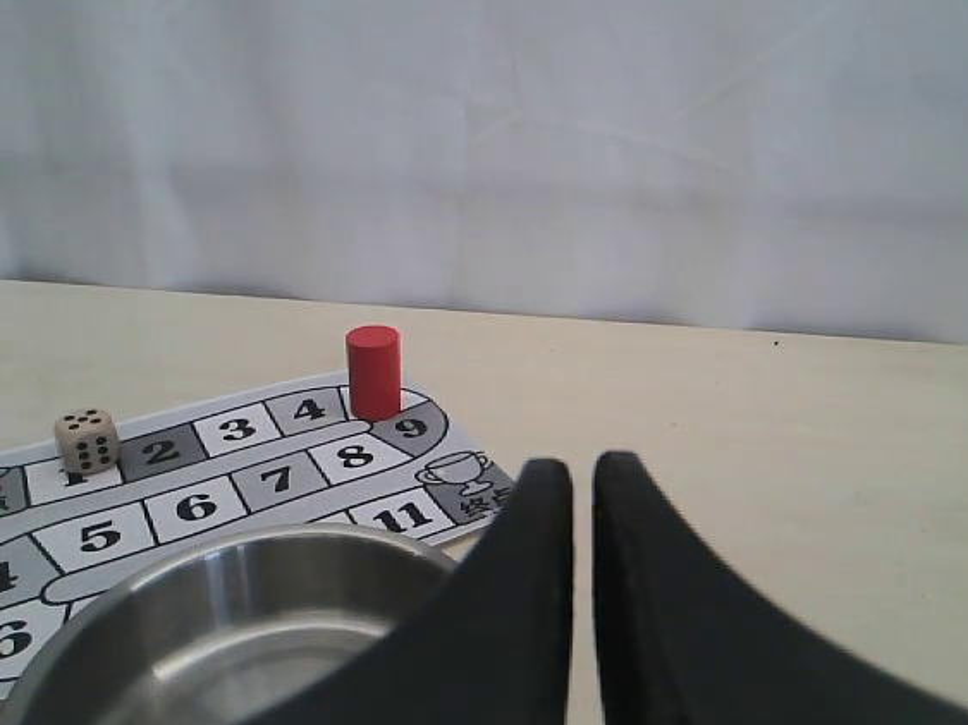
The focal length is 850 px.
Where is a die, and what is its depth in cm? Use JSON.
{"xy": [86, 440], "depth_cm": 48.4}
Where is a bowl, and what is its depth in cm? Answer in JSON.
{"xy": [260, 538], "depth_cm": 38.5}
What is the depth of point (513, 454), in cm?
53.2
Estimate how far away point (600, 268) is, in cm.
71.0
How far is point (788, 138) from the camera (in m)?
0.652
